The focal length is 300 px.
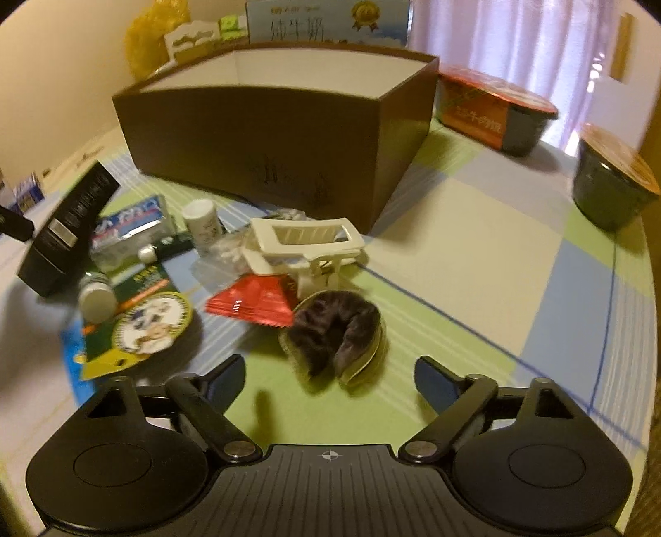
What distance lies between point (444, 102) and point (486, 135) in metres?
0.08

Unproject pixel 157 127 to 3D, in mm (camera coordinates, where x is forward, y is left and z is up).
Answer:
(263, 185, 171)

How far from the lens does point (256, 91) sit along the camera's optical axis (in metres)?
0.19

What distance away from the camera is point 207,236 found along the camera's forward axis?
222mm

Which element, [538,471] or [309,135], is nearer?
[538,471]

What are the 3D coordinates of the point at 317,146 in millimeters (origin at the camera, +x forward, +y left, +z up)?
(208, 8, 101)

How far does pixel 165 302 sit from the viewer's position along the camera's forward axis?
0.20m

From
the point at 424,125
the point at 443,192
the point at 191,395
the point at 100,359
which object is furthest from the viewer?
the point at 424,125

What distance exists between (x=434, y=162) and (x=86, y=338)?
0.39 meters

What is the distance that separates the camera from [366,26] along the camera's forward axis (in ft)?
1.22

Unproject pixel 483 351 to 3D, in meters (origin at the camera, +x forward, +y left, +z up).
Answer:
(0.187, -0.104, -0.044)

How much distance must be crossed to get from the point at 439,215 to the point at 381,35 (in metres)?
0.37

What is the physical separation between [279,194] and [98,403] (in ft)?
0.76

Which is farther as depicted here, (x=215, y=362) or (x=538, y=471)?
(x=215, y=362)

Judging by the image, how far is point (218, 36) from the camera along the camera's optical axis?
109.3 cm

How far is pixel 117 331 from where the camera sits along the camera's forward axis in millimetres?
181

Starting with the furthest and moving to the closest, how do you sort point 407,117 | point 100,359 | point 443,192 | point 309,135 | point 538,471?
point 443,192
point 407,117
point 309,135
point 100,359
point 538,471

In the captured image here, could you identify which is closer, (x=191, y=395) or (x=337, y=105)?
(x=191, y=395)

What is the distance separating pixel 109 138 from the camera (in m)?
1.16

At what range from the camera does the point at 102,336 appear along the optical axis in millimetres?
179

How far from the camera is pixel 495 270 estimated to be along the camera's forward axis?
229 millimetres

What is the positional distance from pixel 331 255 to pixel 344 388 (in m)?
0.08

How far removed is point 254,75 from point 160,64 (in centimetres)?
120.1
